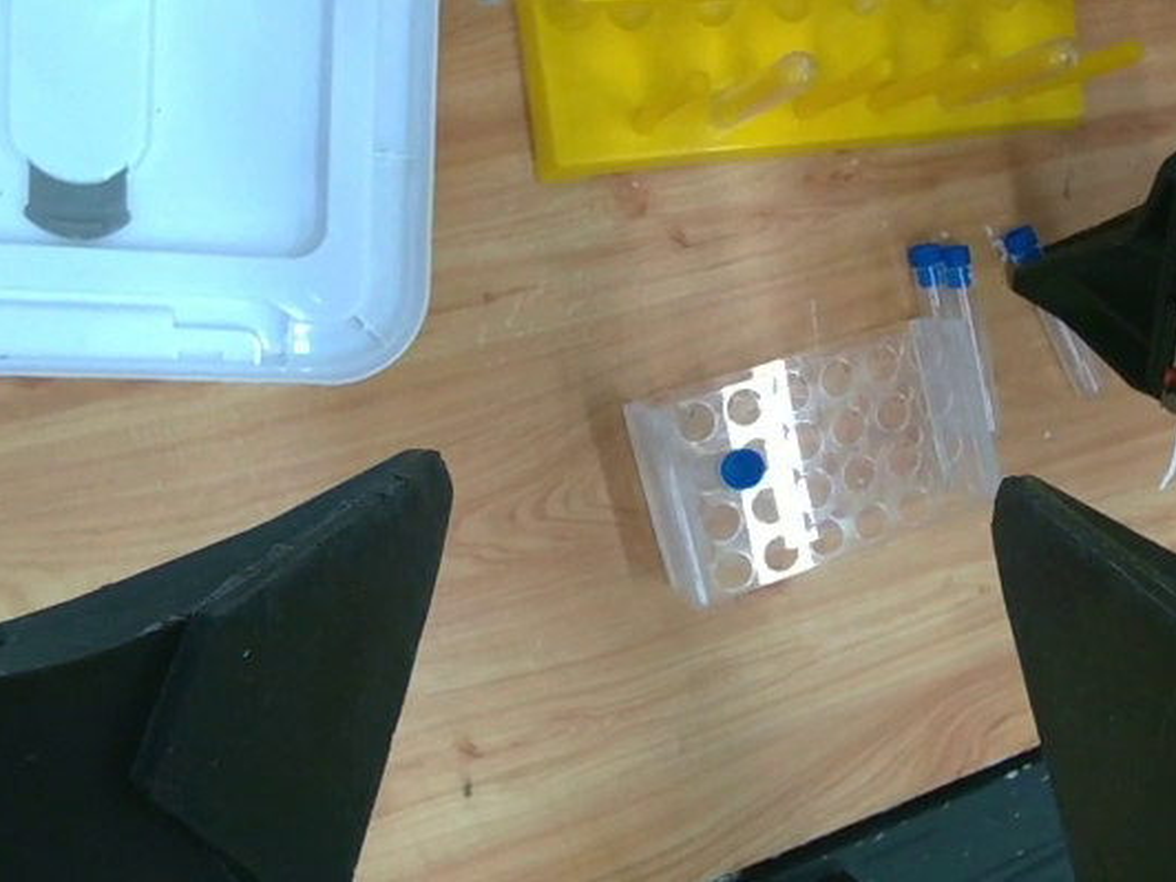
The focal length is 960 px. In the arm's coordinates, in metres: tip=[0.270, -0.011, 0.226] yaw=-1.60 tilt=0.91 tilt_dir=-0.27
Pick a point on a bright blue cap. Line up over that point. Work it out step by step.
Bright blue cap: pixel (746, 467)
Where the gripper would land: (546, 405)
Offset right in the picture: about 0.050 m
Offset up in the picture: about -0.015 m
Picture right, in the arm's axes = (cos(yaw), sin(yaw)) = (cos(-1.60), sin(-1.60)) = (-0.029, -1.000)
Picture up, in the arm's axes = (-sin(yaw), cos(yaw)) = (1.000, -0.029)
Move = offset right * picture right + offset up * picture up = 0.050 * (-0.029, -1.000) + (-0.015) * (1.000, -0.029) = (-0.016, -0.050) m
Target = tip + move = (0.270, -0.011) + (-0.016, -0.050) = (0.254, -0.061) m
Distance to move = sqrt((-0.016)^2 + (-0.050)^2) = 0.052 m
Lined up before the move (within 0.02 m)? 0.052 >= 0.02, so no
